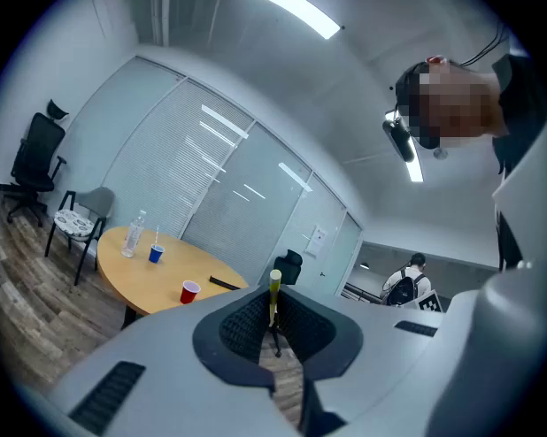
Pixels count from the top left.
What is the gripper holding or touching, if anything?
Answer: A thin yellowish stick-like object
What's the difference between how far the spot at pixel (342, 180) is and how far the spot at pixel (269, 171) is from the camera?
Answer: ~69cm
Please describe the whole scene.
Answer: A wide-angle camera looks past a gripper's jaws into a room with glass partitions, a wood-look floor and bright ceiling lights. A round table with a bottle and cups stands on the left, with chairs nearby. A person with a blurred-out face leans in at the upper right, and another person wearing a backpack is farther back.
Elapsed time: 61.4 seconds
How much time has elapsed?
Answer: The elapsed time is 61.4 seconds.
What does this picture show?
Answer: It shows a gripper's view of an office-like room with a round wooden table, some chairs and two people.
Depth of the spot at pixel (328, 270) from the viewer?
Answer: ~233cm
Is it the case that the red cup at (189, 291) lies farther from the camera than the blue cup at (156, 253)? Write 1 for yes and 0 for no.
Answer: 0
